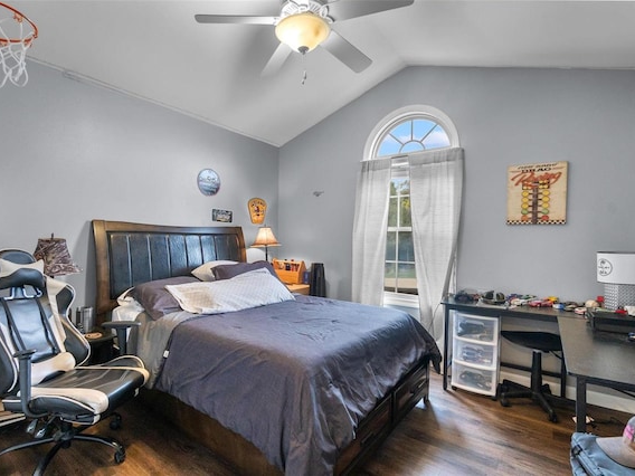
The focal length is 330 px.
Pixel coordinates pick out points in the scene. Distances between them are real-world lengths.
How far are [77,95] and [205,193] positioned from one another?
146 centimetres

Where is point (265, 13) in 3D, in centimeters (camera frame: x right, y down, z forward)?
(-41, -177, 258)

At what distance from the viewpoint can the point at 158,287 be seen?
267 cm

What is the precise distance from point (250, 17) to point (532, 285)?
319cm

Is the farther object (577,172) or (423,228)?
(423,228)

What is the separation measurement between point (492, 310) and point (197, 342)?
2.36 meters

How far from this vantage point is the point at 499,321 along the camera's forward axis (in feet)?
9.40

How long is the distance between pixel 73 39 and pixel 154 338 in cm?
230

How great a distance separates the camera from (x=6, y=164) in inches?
92.5

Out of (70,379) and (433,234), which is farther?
(433,234)

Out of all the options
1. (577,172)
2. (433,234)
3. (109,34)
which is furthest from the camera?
(433,234)

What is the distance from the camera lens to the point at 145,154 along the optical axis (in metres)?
3.22

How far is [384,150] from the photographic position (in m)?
4.01

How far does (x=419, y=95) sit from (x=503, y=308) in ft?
7.80

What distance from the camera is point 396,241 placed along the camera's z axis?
155 inches

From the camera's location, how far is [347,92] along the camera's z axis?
3.94m

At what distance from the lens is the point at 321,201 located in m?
4.38

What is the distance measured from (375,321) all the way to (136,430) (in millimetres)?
1833

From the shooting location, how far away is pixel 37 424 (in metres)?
1.96

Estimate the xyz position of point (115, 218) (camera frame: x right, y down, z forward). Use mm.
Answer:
(-1882, -183, 2998)

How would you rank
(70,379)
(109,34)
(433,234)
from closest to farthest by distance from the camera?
(70,379) < (109,34) < (433,234)

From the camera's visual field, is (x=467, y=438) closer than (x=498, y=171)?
Yes

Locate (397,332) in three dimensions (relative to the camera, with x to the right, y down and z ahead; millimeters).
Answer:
(571, 678, 2383)
